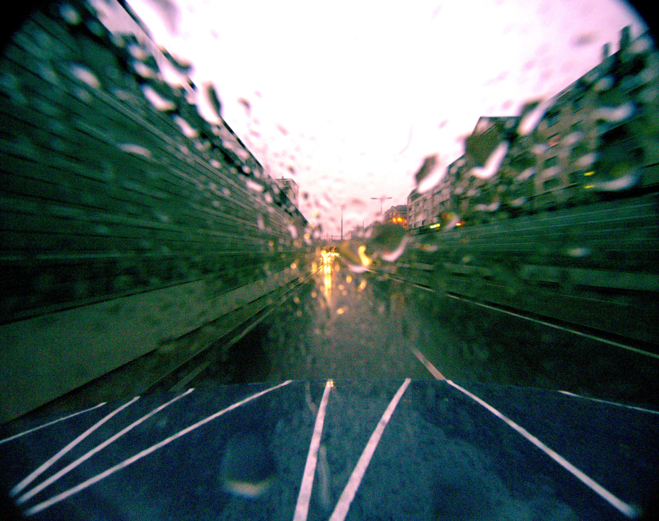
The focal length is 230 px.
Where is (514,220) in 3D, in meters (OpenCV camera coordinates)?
(14.11, -3.23, 17.78)

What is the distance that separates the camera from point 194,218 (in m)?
4.81

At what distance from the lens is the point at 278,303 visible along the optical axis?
9.23 m

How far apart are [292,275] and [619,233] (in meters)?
17.6

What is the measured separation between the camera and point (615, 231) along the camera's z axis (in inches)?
448

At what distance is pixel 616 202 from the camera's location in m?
11.4

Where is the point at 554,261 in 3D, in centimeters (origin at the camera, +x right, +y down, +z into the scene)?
(1403, -10, 1455)

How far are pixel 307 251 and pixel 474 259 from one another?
17206 millimetres

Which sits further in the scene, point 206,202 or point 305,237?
point 305,237

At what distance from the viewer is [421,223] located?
69703 mm

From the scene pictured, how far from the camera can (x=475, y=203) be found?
4489cm

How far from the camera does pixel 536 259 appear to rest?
52.1ft

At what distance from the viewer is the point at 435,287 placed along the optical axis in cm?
1192

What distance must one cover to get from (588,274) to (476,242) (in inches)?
410

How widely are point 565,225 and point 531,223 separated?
95.7 inches

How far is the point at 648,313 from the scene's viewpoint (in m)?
10.1

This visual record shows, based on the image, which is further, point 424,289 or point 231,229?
point 424,289

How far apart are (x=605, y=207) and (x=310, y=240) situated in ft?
81.3

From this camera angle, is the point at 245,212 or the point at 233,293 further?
the point at 245,212

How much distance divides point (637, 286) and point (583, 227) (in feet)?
12.5

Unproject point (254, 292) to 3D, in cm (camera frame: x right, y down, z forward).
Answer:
(-274, 107, 830)

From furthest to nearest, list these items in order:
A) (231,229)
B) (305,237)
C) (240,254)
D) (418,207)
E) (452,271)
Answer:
1. (418,207)
2. (452,271)
3. (305,237)
4. (240,254)
5. (231,229)

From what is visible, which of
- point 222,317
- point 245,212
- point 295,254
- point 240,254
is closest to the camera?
point 222,317
